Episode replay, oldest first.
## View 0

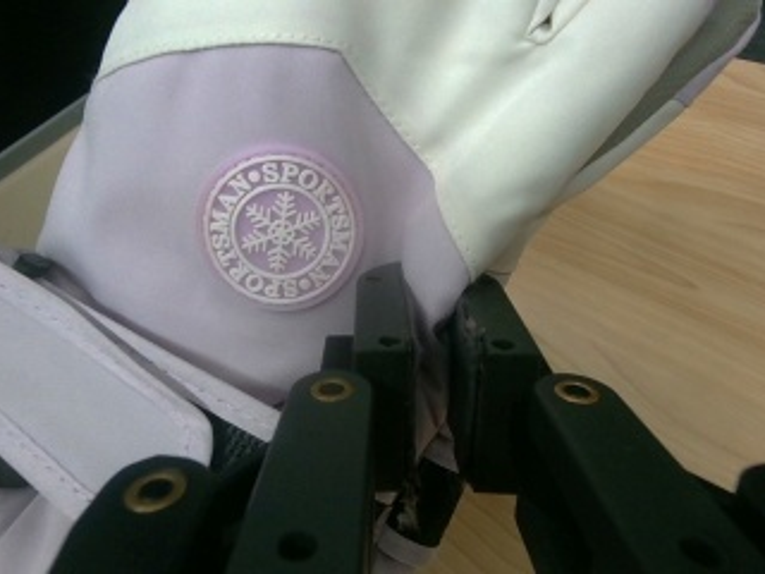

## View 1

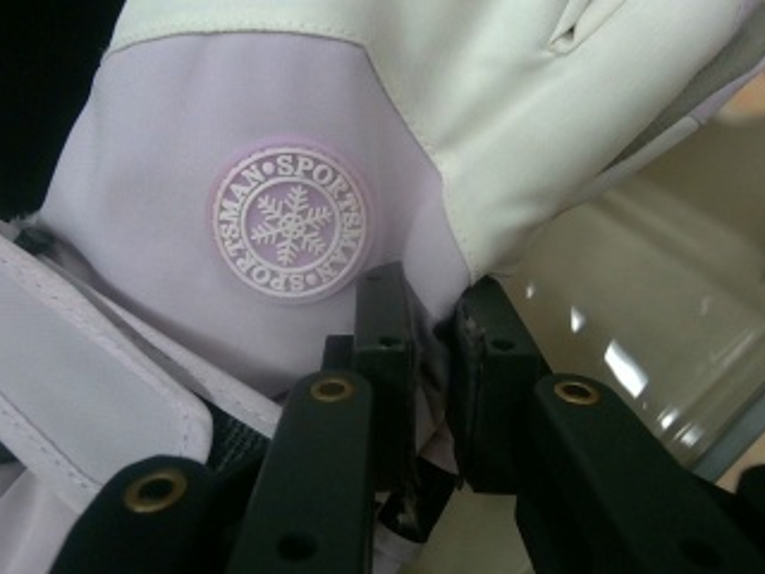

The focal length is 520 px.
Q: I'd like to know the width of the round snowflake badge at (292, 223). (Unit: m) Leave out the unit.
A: 0.027
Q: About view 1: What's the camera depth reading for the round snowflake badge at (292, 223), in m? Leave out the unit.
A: 0.093
